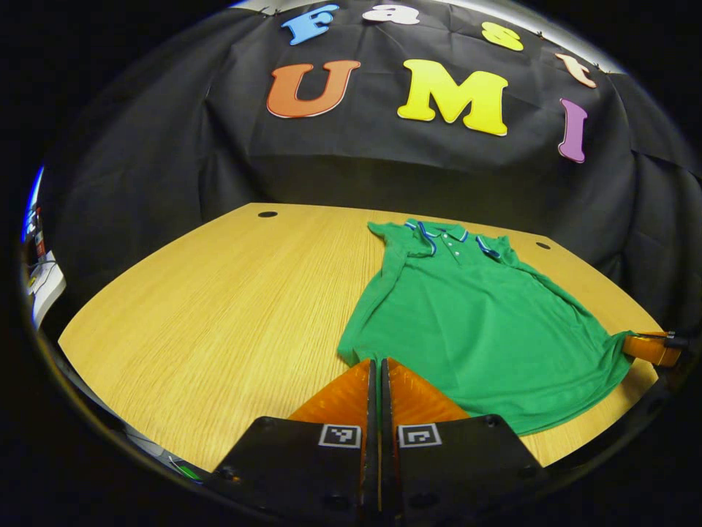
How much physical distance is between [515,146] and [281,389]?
0.82 m

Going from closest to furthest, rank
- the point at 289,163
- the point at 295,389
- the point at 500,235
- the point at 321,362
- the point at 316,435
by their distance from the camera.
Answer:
the point at 316,435, the point at 295,389, the point at 321,362, the point at 500,235, the point at 289,163

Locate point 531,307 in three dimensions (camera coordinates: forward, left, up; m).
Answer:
(0.249, -0.250, -0.069)

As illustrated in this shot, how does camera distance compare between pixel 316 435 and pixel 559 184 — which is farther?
pixel 559 184

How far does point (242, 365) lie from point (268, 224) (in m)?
0.42

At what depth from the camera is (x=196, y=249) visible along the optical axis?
14.76 inches

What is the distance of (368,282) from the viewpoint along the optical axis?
1.023ft

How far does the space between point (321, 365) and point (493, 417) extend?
151 mm

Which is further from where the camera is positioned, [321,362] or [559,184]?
[559,184]

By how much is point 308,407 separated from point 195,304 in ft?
0.75

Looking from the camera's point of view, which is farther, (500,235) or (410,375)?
(500,235)

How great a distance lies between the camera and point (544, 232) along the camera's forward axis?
0.61 meters

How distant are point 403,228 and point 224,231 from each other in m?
0.40

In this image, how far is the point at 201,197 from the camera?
699 mm

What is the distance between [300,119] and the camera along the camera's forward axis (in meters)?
0.58

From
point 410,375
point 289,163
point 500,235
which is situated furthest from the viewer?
point 289,163

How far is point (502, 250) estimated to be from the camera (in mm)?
433

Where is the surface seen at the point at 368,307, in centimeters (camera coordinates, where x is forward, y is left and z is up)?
(24.7, -1.8, -5.4)

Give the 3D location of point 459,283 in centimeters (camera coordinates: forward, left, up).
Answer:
(30.6, -15.4, -3.2)

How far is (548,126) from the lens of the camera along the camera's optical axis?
1.363 ft

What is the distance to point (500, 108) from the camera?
17.52 inches

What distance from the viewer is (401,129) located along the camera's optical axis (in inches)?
22.08

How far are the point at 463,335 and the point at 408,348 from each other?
6.5 centimetres
